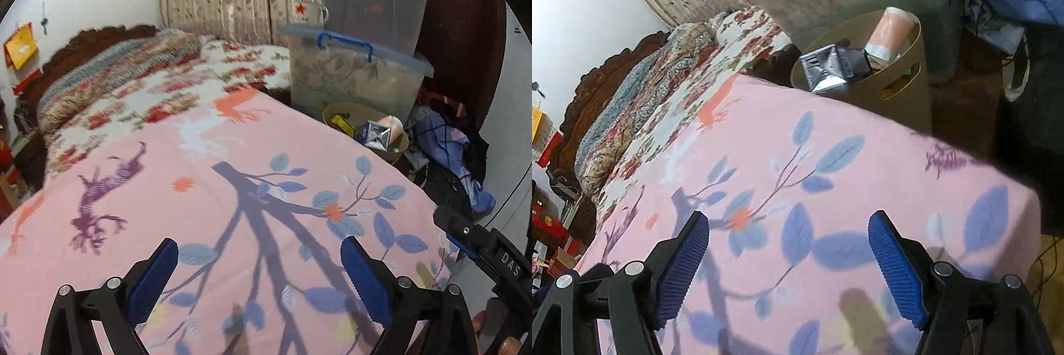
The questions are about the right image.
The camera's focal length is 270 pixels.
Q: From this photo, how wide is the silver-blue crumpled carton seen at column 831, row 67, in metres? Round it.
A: ~0.04 m.
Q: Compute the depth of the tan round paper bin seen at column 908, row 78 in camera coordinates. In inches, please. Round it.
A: ~12 in.
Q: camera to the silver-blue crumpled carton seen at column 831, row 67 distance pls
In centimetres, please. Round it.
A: ~28 cm.
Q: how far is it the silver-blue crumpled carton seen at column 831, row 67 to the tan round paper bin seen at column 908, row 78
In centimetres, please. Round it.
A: ~12 cm.
